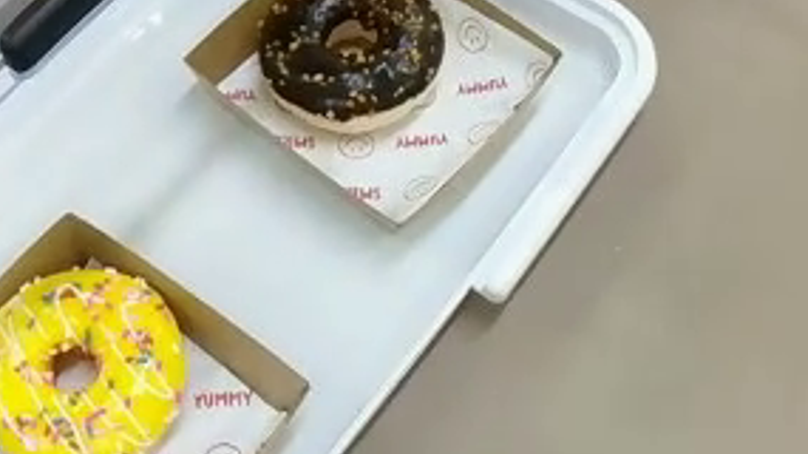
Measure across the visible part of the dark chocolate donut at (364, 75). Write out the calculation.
Real size ≈ 9.2 cm
Edges: (261, 68), (439, 17)
Size in the image = √((439 − 261)² + (68 − 17)²) = 185 px
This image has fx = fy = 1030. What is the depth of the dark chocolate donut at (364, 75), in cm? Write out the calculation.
Distance = focal length × real size / size in the image = 1030 × 9.2 / 185 = 51.2 cm
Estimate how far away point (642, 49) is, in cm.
49.7
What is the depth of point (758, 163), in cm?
49.4
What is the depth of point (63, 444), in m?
0.41
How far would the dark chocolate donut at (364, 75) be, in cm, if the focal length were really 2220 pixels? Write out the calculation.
Distance = focal length × real size / size in the image = 2220 × 9.2 / 185 = 110.4 cm
